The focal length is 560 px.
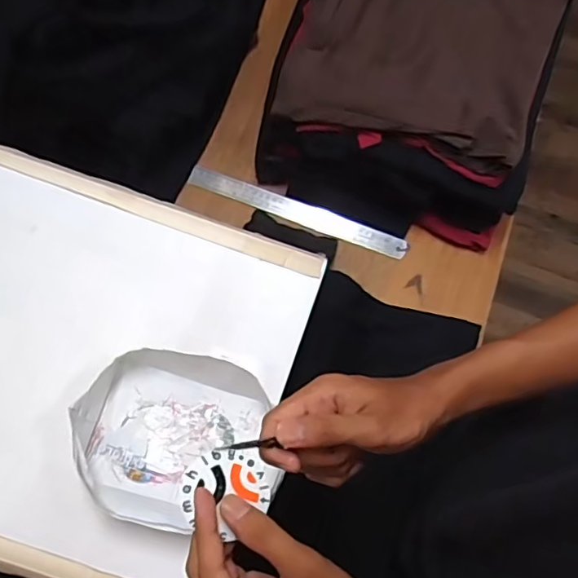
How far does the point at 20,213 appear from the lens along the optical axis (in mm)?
602

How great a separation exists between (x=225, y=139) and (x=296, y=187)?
0.13 meters

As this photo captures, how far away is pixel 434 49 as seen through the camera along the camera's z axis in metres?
0.80

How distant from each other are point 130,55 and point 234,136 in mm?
190

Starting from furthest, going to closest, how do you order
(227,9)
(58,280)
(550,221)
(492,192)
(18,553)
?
(550,221) → (227,9) → (492,192) → (58,280) → (18,553)

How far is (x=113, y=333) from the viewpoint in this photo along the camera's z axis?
559 mm

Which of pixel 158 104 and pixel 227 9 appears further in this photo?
pixel 227 9

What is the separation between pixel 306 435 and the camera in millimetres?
343

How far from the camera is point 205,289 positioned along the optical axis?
578mm

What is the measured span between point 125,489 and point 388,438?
0.28 meters

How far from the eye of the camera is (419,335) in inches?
29.03

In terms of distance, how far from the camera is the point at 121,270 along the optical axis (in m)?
0.58

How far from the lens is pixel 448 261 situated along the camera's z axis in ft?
2.62

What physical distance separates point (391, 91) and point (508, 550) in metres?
0.57

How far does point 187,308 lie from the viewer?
569 mm

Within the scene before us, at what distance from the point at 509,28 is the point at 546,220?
1000mm

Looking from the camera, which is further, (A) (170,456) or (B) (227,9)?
(B) (227,9)

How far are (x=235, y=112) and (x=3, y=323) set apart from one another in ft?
1.51

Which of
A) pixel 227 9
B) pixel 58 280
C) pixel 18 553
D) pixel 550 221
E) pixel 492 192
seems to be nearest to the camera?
pixel 18 553

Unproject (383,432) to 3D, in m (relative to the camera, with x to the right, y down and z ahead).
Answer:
(0.062, 0.095, 0.351)

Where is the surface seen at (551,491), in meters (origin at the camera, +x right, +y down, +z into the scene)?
(0.166, 0.129, 0.333)

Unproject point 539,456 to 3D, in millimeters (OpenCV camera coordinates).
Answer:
(178, 119, 378)

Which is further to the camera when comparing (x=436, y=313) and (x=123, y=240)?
(x=436, y=313)
